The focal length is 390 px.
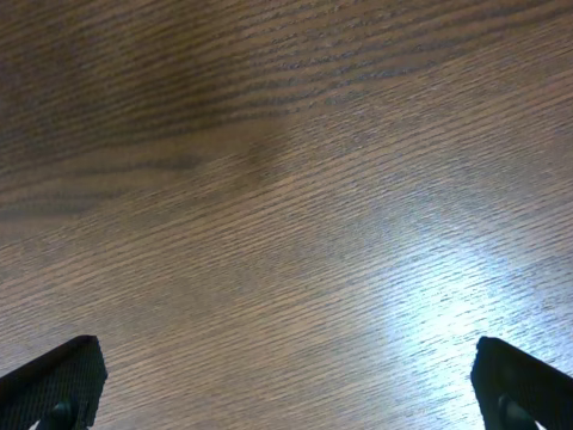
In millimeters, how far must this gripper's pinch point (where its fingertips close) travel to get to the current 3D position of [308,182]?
90

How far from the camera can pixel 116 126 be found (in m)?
0.16

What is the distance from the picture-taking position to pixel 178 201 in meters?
0.17

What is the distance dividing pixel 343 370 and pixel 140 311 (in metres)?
0.10

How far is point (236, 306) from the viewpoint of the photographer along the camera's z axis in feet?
0.59

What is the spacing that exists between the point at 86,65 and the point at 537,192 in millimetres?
204

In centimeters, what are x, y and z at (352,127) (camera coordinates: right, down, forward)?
(2.8, -3.8, 16.6)

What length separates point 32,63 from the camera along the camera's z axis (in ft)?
0.51

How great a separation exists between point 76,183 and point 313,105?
0.11 m

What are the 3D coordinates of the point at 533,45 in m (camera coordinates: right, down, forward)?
(0.104, -0.071, 0.162)

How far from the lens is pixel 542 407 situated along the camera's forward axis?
0.07 metres

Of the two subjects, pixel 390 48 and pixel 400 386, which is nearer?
pixel 390 48

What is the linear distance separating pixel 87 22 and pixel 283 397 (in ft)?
0.62

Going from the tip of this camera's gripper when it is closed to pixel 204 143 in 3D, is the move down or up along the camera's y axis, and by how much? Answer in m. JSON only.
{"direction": "up", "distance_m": 0.065}

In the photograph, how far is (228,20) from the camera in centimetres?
15.6

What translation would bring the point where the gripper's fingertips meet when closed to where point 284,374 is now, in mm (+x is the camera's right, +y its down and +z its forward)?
(0, 43, 93)

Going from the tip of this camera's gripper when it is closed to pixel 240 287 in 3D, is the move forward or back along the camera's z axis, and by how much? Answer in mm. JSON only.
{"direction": "forward", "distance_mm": 84}

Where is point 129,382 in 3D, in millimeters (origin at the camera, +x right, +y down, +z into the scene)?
(-76, 81, 187)

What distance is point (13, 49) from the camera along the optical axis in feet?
0.51

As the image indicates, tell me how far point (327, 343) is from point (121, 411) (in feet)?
0.35

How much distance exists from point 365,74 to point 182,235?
106mm

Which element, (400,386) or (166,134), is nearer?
(166,134)

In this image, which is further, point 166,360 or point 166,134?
point 166,360

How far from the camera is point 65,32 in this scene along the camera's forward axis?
0.508ft

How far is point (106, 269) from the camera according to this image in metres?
0.17
